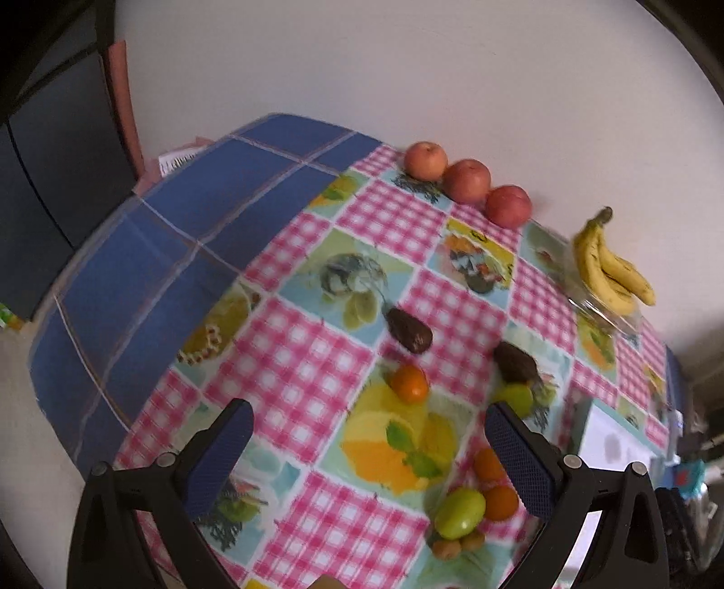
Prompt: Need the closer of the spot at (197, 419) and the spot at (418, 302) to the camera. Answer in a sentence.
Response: Comparing the spot at (197, 419) with the spot at (418, 302), the nearer to the camera is the spot at (197, 419).

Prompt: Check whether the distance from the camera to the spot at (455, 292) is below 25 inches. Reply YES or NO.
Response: YES.

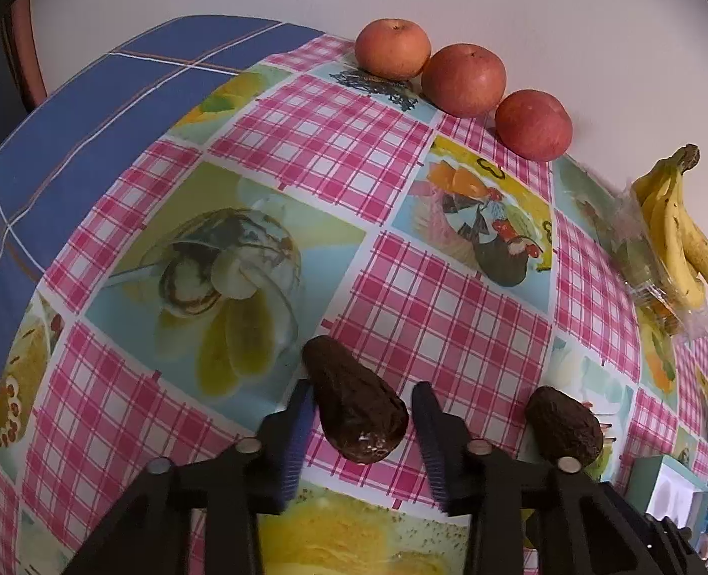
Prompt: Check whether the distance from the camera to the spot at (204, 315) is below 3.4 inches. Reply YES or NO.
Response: NO.

